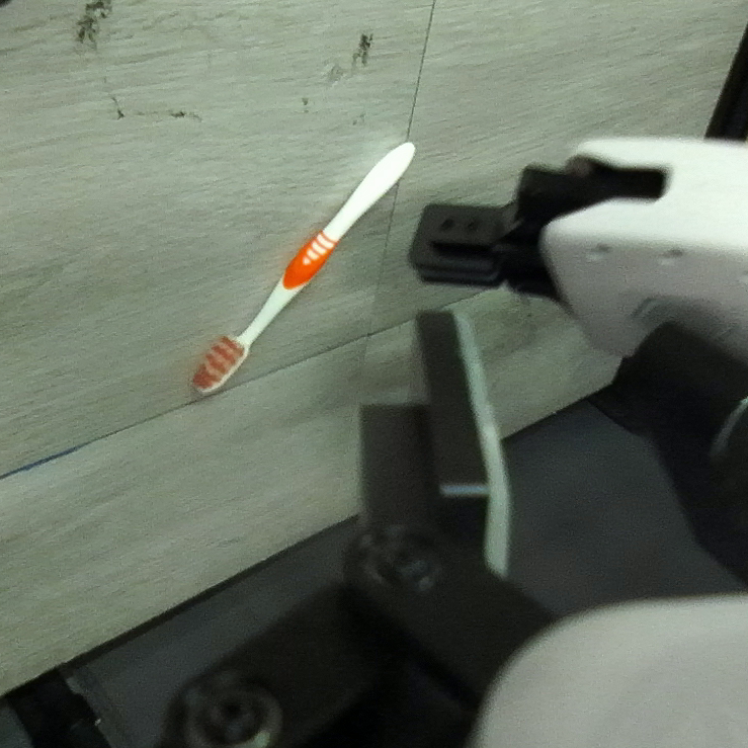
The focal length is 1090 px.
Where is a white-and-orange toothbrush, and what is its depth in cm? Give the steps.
Position in the image: (223, 357)
Edges: (196, 390), (408, 142)
Span in the image = sqrt((408 - 196)**2 + (390 - 142)**2) = 326 px
Physical span ~ 16.1 cm
Depth = focal length * physical span / span in the image = 1090 * 16.1 / 326 = 53.8 cm
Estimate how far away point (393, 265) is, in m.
0.593
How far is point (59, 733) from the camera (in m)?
0.676
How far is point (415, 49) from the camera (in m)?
0.509
